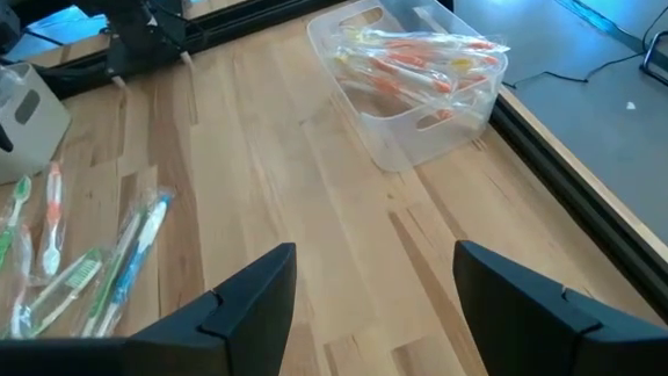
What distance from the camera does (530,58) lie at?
5.480 feet

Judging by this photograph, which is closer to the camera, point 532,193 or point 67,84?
point 532,193

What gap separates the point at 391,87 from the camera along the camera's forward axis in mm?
380

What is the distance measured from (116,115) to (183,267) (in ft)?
0.97

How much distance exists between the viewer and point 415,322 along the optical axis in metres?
0.28

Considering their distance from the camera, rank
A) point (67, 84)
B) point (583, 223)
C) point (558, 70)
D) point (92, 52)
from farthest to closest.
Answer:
point (558, 70)
point (92, 52)
point (67, 84)
point (583, 223)

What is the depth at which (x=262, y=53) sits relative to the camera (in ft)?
1.81

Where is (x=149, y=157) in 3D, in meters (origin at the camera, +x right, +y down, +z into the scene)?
(-0.224, -0.037, 0.461)

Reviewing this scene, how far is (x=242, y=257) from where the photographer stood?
1.146 ft

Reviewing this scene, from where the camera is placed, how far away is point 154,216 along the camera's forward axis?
395mm

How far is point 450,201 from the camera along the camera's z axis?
1.116ft

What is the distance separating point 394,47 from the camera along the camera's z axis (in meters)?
0.38

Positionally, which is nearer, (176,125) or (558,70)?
(176,125)

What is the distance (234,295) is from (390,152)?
288 millimetres

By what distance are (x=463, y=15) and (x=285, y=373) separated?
213.4cm

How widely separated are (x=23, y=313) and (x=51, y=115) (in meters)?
0.28

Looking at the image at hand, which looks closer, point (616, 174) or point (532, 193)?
point (532, 193)

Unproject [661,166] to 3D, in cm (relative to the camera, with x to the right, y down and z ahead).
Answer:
(110.9, -7.3, 122.1)

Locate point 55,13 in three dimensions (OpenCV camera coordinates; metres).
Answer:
(-0.556, -0.348, 0.761)

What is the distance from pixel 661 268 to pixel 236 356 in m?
0.32

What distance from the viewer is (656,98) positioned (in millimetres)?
1393

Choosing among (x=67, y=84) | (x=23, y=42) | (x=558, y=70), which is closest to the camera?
(x=67, y=84)

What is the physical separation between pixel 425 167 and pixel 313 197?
11.4cm
